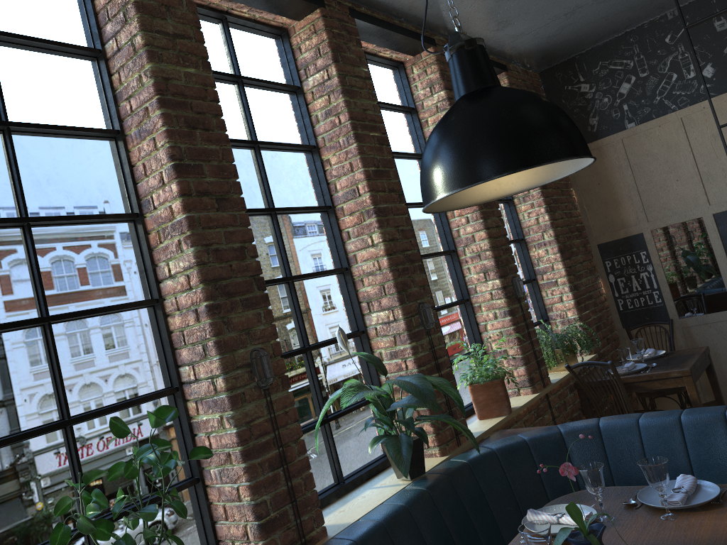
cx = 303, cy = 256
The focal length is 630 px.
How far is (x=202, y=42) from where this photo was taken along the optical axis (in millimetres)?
2572

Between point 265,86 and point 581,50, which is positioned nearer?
point 265,86

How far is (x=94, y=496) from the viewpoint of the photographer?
1.99m

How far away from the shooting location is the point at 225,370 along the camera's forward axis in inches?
87.1

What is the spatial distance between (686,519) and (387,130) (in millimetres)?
2703

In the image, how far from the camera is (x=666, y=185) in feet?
16.9

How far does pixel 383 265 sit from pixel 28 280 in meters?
1.72

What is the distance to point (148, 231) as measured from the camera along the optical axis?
2.41 metres

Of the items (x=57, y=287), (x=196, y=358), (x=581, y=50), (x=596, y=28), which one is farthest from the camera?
(x=581, y=50)

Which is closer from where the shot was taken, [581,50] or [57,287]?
[57,287]

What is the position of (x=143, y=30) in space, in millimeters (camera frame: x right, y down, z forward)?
(-605, -852, 2355)

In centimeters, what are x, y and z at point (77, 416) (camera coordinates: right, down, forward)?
(-74, 52, 204)

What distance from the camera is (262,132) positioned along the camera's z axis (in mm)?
3147

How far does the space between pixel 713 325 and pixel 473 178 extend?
4410mm

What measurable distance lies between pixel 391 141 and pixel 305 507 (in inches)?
97.8

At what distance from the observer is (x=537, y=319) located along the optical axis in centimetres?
504

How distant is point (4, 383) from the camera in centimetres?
194

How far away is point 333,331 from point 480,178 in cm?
158

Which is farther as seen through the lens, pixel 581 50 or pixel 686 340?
pixel 581 50

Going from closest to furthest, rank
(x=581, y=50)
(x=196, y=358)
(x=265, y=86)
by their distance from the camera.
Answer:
1. (x=196, y=358)
2. (x=265, y=86)
3. (x=581, y=50)

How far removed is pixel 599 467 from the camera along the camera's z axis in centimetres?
229

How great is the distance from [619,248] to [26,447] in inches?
199

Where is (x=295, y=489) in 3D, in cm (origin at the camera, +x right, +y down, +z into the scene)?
(-3, 86, 230)
